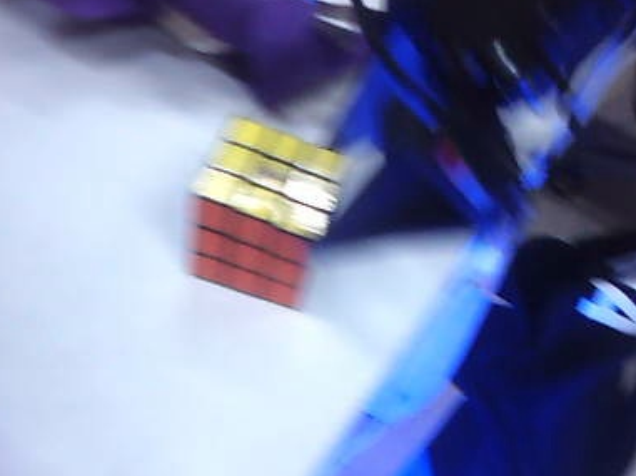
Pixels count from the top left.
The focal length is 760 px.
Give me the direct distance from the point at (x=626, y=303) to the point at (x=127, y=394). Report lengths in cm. 71.1
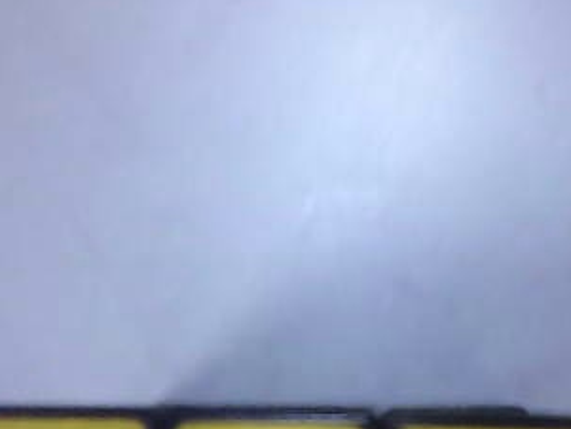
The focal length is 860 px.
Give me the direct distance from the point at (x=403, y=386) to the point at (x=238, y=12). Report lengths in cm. 6.8
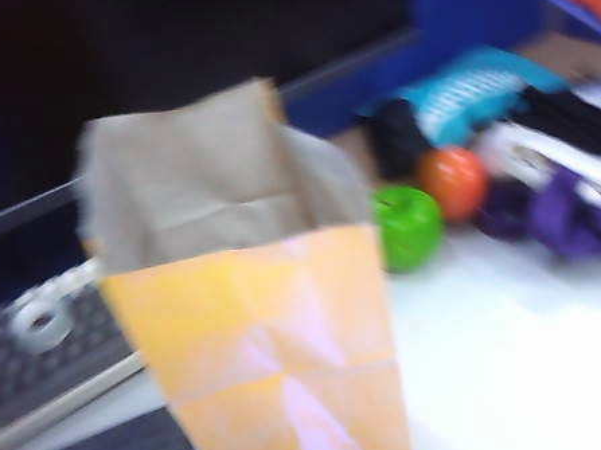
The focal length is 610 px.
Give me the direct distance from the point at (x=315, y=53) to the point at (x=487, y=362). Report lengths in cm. 30.9
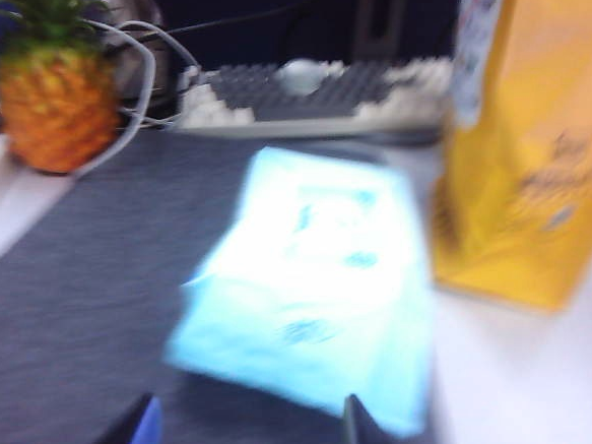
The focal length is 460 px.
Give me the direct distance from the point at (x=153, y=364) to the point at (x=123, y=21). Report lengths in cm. 37.6
